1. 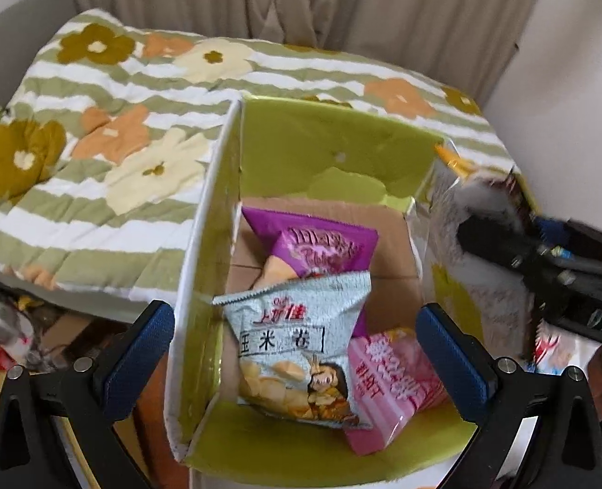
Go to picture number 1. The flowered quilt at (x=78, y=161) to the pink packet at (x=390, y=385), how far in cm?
around 73.3 cm

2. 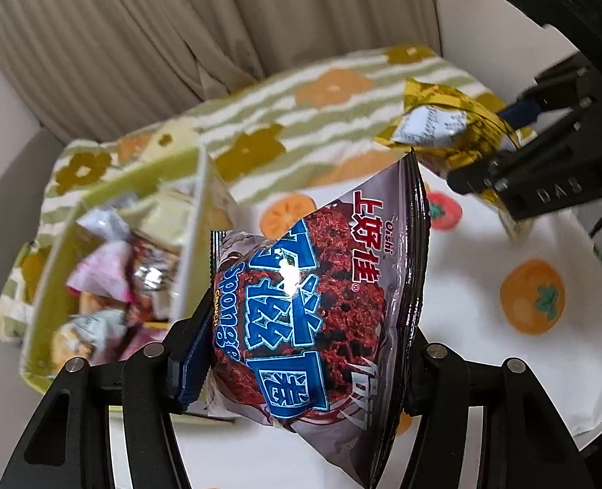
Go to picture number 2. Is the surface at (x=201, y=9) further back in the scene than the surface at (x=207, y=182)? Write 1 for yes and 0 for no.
1

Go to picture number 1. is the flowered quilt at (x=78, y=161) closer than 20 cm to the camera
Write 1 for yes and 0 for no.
0

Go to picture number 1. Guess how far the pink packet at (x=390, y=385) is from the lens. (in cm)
around 19.7 cm

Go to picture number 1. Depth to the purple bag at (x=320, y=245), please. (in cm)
around 23.7 cm

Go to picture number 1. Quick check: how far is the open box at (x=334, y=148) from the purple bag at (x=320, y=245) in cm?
around 13.3 cm

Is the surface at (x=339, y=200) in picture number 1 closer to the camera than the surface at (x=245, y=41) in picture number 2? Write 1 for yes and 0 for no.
1

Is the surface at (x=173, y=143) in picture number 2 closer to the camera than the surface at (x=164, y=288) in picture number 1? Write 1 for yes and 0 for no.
0

